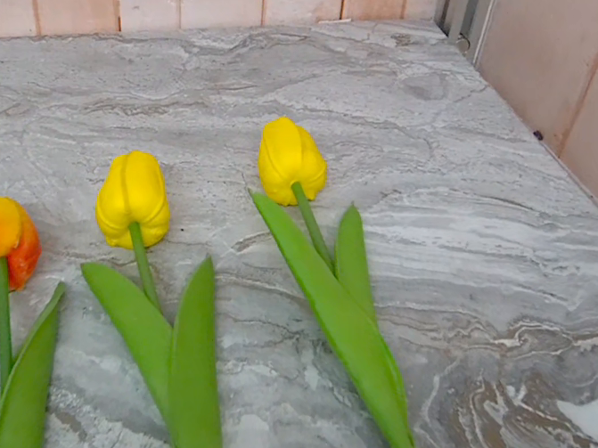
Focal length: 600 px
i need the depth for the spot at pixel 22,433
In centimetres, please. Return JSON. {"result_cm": 19.9}
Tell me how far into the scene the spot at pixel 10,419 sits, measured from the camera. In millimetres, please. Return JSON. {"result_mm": 200}
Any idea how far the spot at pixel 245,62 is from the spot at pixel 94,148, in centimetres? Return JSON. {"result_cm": 13.1}
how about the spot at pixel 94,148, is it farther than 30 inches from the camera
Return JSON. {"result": false}
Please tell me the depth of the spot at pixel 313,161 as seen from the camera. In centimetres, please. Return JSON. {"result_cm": 29.5}
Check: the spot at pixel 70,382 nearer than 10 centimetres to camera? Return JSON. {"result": false}
